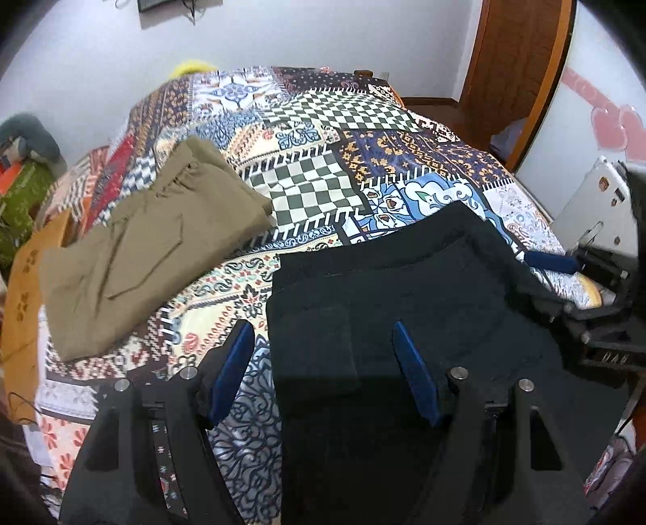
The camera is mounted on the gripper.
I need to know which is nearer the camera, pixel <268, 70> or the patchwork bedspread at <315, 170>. The patchwork bedspread at <315, 170> is the nearer one.
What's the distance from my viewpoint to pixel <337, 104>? The depth is 15.2 in.
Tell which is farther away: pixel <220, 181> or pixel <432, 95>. The farther one is pixel <432, 95>.
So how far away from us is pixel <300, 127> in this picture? Looks like 10.5 in.
